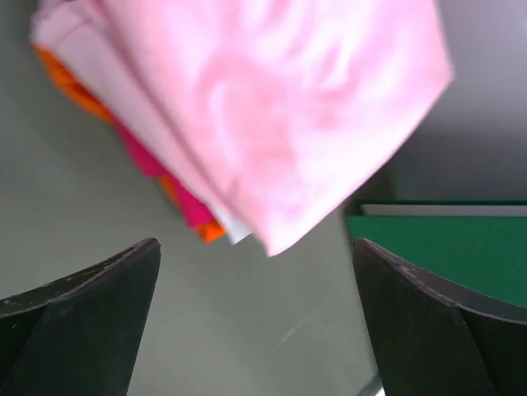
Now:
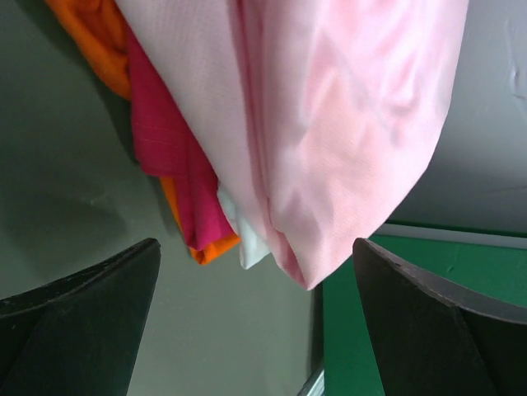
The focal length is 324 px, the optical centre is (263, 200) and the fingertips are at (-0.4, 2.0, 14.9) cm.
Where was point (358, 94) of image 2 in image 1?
[266, 93]
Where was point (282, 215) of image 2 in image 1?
[226, 197]
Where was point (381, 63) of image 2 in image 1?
[297, 61]
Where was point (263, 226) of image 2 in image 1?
[225, 207]
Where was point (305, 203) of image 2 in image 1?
[245, 186]
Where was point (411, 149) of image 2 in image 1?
[352, 127]
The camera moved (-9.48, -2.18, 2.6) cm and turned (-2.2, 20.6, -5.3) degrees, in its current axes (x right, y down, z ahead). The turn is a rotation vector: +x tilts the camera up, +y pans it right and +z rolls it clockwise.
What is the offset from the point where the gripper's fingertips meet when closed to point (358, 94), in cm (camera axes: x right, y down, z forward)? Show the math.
In image 1: (266, 93)
Lens distortion: small
Corrected for the turn = (266, 93) rotated by (2.2, -20.6, 5.3) degrees = (156, 67)
Disparity in x = 156 − 358 = -202 px
Pixels from centre = 156 − 263 = -107 px
Depth = (focal length × move right − pixels from centre × move ahead) / disparity = (324 × (-9.48) − (-107) × 2.6) / (-202) = (-3071.52 − (-278.2)) / (-202) = -2793.32 / (-202) = 13.8 cm
Right of the camera = (x − centre x) × depth / focal length = (358 − 263) × 13.8 / 324 = 4.0 cm
Down from the camera = (y − centre y) × depth / focal length = (94 − 200) × 13.8 / 324 = -4.5 cm
Offset = (right, down, depth) − fingertips = (4.0, -4.5, 13.8) − (-0.4, 2.0, 14.9) = (4.4, -6.5, -1.1) cm
Is that point where the fingertips would close? no
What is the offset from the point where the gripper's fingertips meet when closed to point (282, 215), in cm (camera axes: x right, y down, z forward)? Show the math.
In image 1: (226, 197)
Lens distortion: small
Corrected for the turn = (226, 197) rotated by (2.2, -20.6, 5.3) degrees = (98, 174)
Disparity in x = 98 − 282 = -184 px
Pixels from centre = 98 − 263 = -165 px
Depth = (focal length × move right − pixels from centre × move ahead) / disparity = (324 × (-9.48) − (-165) × 2.6) / (-184) = (-3071.52 − (-429)) / (-184) = -2642.52 / (-184) = 14.4 cm
Right of the camera = (x − centre x) × depth / focal length = (282 − 263) × 14.4 / 324 = 0.8 cm
Down from the camera = (y − centre y) × depth / focal length = (215 − 200) × 14.4 / 324 = 0.7 cm
Offset = (right, down, depth) − fingertips = (0.8, 0.7, 14.4) − (-0.4, 2.0, 14.9) = (1.2, -1.3, -0.5) cm
Is that point where the fingertips would close? maybe
